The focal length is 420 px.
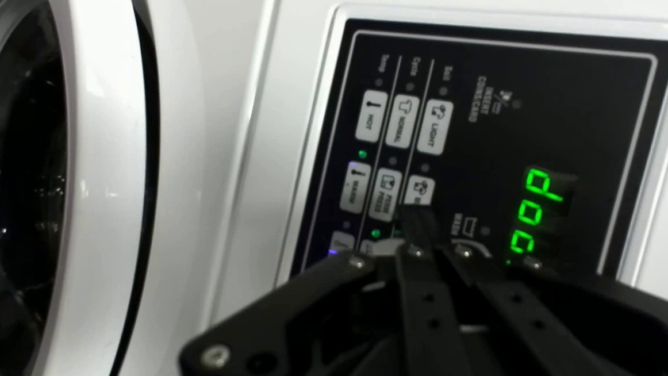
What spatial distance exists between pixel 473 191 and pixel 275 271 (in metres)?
0.104

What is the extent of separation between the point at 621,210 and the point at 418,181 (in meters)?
0.074

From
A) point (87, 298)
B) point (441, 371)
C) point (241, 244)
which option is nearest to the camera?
point (441, 371)

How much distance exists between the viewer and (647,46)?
0.482ft

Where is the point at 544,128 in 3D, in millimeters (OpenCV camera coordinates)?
(80, -23, 161)

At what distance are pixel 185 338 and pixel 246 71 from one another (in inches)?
6.06

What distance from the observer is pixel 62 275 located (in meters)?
0.241

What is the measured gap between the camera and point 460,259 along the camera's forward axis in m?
0.122

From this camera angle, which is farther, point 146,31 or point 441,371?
point 146,31

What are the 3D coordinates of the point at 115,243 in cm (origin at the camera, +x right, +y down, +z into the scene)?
(-13.0, 3.3, 25.2)

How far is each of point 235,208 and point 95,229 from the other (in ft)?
0.286

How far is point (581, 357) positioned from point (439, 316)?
27 millimetres

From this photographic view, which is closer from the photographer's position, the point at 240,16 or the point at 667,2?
the point at 667,2

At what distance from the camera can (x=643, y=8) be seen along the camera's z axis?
0.147m

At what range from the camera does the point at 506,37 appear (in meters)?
0.166

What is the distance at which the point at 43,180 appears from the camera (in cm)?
47.2

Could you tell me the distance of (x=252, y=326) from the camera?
9.4 centimetres

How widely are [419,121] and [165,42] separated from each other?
0.592 ft

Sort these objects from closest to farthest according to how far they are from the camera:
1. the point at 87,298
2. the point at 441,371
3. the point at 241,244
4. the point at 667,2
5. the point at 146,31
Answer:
the point at 441,371, the point at 667,2, the point at 241,244, the point at 87,298, the point at 146,31

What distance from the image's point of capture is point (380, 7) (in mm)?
190

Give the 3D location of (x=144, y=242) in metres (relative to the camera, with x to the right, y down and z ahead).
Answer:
(-0.120, 0.034, 0.268)

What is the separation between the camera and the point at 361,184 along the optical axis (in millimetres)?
192

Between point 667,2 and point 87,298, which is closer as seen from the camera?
point 667,2
